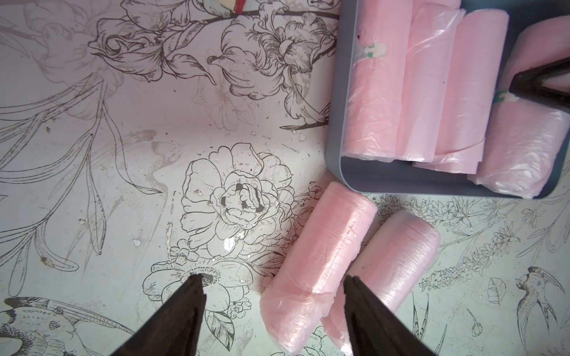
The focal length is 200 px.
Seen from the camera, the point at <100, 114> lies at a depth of 6 inches.
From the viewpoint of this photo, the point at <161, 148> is 7 inches away.
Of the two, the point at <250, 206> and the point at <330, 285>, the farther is the point at <250, 206>.
